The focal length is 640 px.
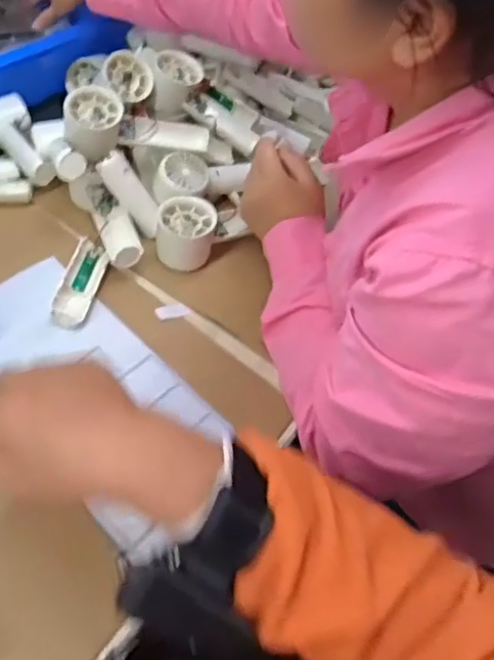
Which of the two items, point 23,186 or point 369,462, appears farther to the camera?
point 23,186

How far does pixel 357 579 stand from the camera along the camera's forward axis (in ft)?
1.18

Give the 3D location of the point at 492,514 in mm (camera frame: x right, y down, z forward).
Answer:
(210, 155, 609)

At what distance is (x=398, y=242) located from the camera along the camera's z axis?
37.4 centimetres

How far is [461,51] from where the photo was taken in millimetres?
335

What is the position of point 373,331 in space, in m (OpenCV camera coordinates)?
(0.080, -0.001, 0.426)

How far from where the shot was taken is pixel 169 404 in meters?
0.55

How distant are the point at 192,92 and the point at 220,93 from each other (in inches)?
1.80

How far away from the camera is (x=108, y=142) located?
2.027 feet

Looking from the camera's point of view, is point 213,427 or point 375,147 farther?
point 213,427

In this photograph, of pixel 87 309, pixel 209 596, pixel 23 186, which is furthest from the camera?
pixel 23 186

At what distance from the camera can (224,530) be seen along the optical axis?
0.35 meters

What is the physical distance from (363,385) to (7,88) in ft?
1.83

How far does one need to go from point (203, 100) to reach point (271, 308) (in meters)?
0.28

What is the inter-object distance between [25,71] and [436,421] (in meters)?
0.62

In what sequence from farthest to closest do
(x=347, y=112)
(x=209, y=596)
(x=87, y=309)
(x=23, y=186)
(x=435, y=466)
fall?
(x=23, y=186) > (x=87, y=309) > (x=347, y=112) > (x=435, y=466) > (x=209, y=596)

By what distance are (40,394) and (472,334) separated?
9.55 inches

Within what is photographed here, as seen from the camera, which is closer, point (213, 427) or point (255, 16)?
point (213, 427)

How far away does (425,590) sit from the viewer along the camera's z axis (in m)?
0.36

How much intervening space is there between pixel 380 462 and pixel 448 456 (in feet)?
0.16

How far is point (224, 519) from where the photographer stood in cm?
35.1

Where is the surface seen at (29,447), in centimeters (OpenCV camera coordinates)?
(-11.8, 6.2, 34.9)

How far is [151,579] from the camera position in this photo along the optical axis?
0.35 metres
